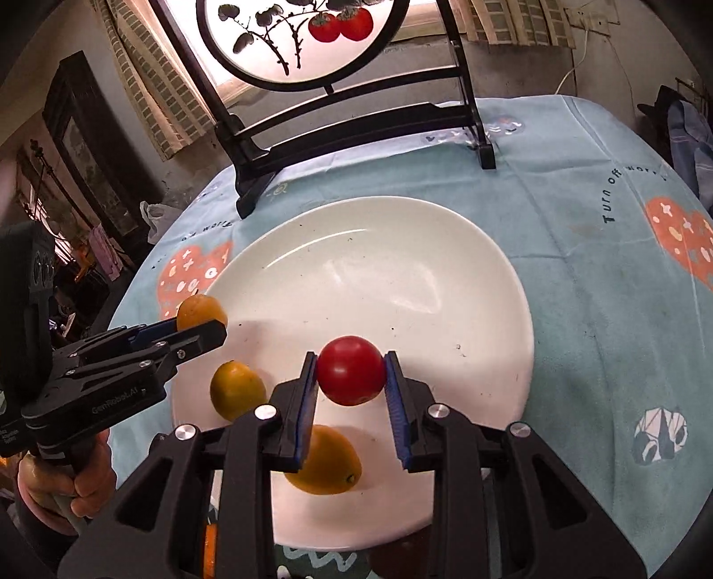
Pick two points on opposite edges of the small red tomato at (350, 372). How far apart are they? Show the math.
Physical size ≈ 2.9 cm
Endpoints: (339, 337), (361, 403)
Size in pixels = √((361 − 339)² + (403 − 337)²) = 70 px
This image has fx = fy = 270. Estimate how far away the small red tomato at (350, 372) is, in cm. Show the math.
Depth = focal length × physical size ÷ size in pixels = 270 × 2.9 ÷ 70 = 11.2 cm
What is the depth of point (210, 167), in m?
1.104
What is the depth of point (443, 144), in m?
0.315
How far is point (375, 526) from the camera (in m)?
0.089
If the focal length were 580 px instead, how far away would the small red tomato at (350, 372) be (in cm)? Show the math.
Depth = focal length × physical size ÷ size in pixels = 580 × 2.9 ÷ 70 = 24.0 cm
